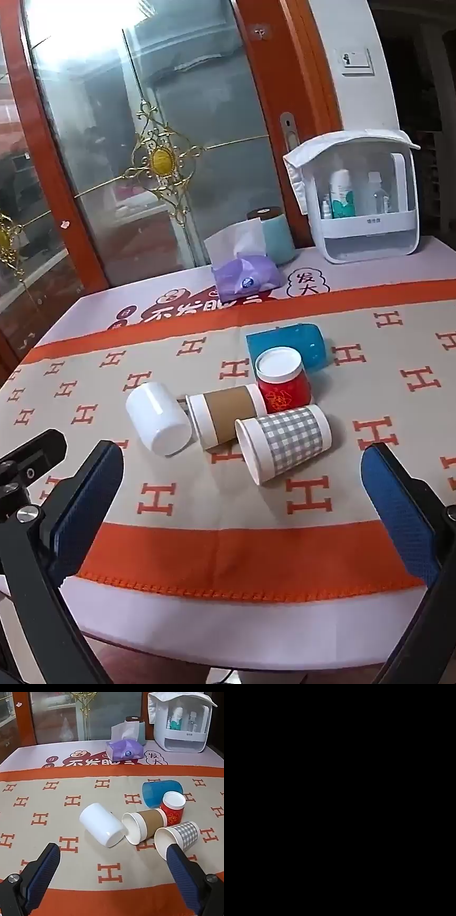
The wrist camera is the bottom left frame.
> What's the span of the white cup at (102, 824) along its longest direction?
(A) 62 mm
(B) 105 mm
B
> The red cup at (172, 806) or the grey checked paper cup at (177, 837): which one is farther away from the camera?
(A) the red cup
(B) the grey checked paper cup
A
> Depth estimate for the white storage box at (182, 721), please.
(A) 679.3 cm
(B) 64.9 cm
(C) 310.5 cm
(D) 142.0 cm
B
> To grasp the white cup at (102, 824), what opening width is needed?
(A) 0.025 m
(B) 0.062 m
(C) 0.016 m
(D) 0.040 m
B
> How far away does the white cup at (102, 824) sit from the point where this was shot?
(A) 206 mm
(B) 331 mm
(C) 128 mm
B
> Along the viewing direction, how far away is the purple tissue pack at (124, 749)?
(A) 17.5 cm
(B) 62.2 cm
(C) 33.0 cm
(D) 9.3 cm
B
